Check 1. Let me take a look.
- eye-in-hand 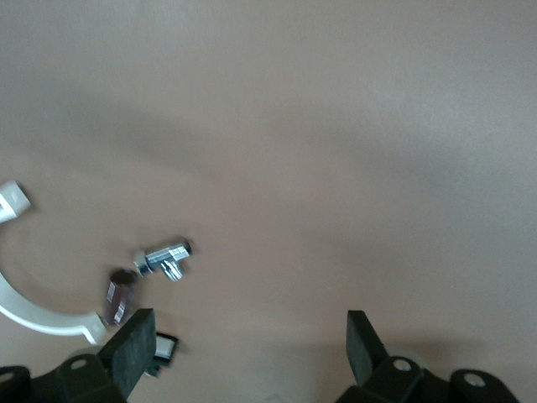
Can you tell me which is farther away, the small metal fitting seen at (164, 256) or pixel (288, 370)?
Pixel (288, 370).
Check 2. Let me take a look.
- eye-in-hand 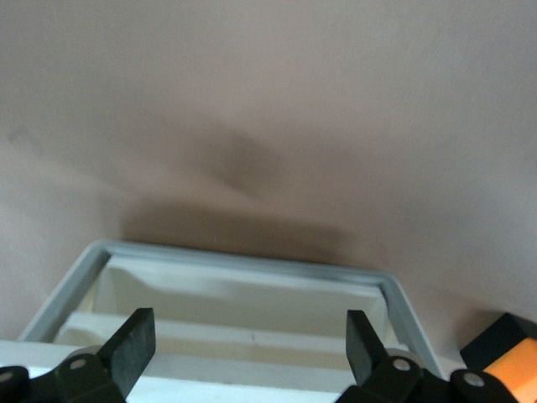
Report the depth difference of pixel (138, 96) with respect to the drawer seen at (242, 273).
-5.2 cm.
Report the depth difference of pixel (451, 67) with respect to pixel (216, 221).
-7.0 cm.
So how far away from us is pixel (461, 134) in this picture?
24.3 cm.
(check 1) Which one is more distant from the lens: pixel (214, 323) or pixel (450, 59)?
Pixel (214, 323).
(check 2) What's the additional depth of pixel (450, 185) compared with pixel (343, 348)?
3.5 cm.
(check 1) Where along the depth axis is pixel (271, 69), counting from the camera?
29.0 cm.
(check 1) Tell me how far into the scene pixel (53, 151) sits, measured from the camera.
31.8 cm.
